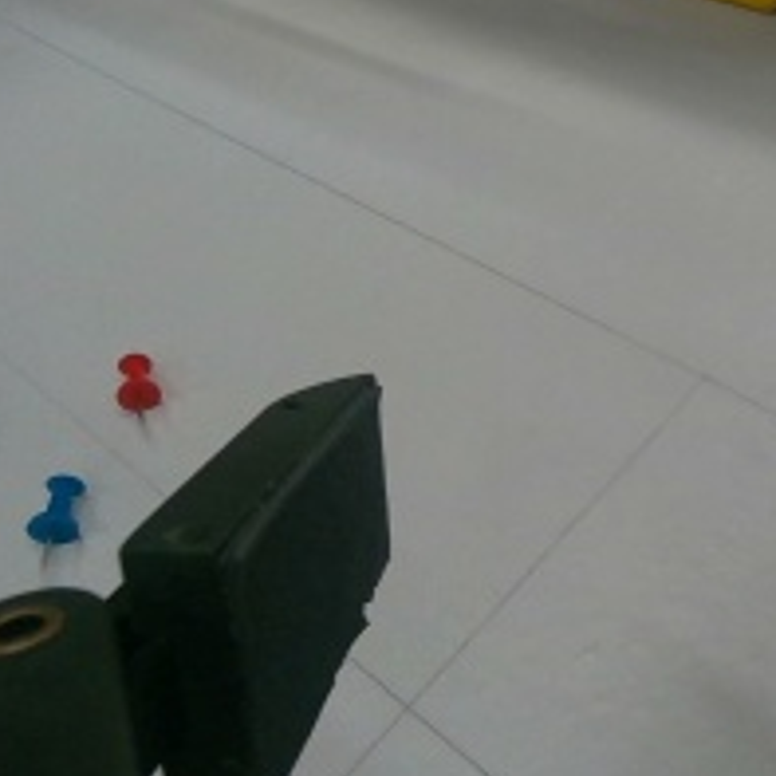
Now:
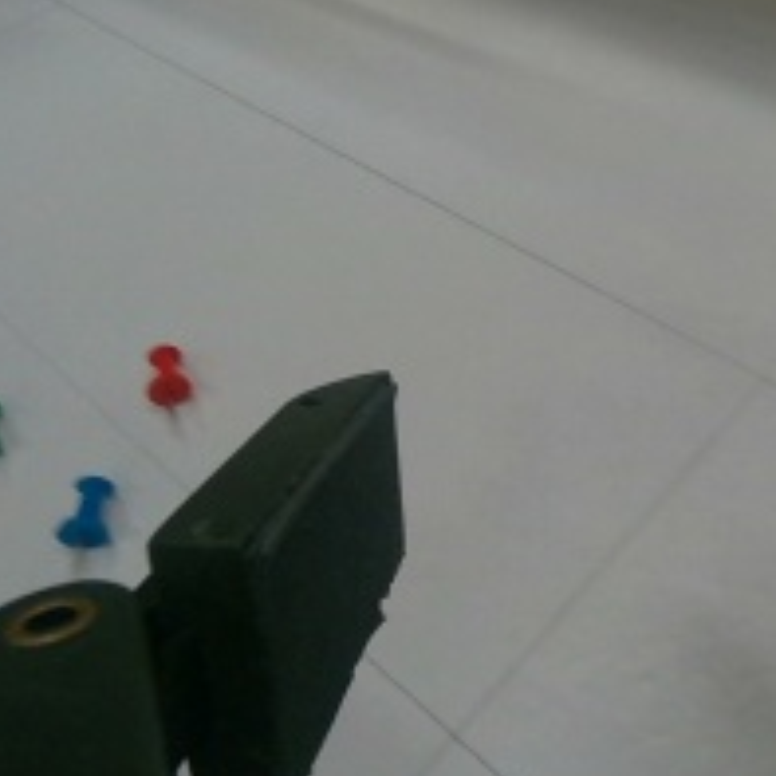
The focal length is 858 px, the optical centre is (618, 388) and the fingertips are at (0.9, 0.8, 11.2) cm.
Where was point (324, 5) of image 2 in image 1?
[294, 40]
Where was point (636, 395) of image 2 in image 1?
[584, 394]
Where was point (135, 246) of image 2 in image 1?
[108, 262]
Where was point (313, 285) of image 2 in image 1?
[279, 297]
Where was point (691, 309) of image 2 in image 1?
[636, 315]
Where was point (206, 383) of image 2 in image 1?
[175, 389]
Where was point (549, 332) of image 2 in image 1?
[503, 338]
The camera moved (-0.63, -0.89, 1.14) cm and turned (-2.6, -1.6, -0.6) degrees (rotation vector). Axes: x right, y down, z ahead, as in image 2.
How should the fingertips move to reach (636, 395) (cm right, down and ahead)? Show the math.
In image 1: (584, 394)
Lens distortion: small
With the camera's turn undone = (584, 394) rotated by (2.6, 1.6, 0.6) degrees = (608, 355)
Shift in y = 355 − 395 = -40 px
Pixels from centre = 355 − 388 = -33 px
Depth = (focal length × move down − pixels from centre × move ahead) ÷ shift = (858 × (-0.89) − (-33) × 1.14) ÷ (-40) = (-763.62 − (-37.62)) ÷ (-40) = -726 ÷ (-40) = 18.1 cm
Right of the camera = (x − centre x) × depth ÷ focal length = (636 − 618) × 18.1 ÷ 858 = 0.4 cm
Down from the camera = (y − centre y) × depth ÷ focal length = (395 − 388) × 18.1 ÷ 858 = 0.1 cm
From the fingertips = (right, down, depth) − fingertips = (0.4, 0.1, 18.1) − (0.9, 0.8, 11.2) = (-0.5, -0.7, 6.9) cm
Between the fingers? no
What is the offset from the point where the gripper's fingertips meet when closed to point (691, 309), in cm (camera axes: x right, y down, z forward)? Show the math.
In image 1: (636, 315)
Lens distortion: small
With the camera's turn undone = (636, 315) rotated by (2.6, 1.6, 0.6) degrees = (661, 276)
Shift in y = 276 − 309 = -33 px
Pixels from centre = 276 − 388 = -112 px
Depth = (focal length × move down − pixels from centre × move ahead) ÷ shift = (858 × (-0.89) − (-112) × 1.14) ÷ (-33) = (-763.62 − (-127.68)) ÷ (-33) = -635.94 ÷ (-33) = 19.3 cm
Right of the camera = (x − centre x) × depth ÷ focal length = (691 − 618) × 19.3 ÷ 858 = 1.6 cm
Down from the camera = (y − centre y) × depth ÷ focal length = (309 − 388) × 19.3 ÷ 858 = -1.8 cm
From the fingertips = (right, down, depth) − fingertips = (1.6, -1.8, 19.3) − (0.9, 0.8, 11.2) = (0.7, -2.6, 8.1) cm
Between the fingers? no
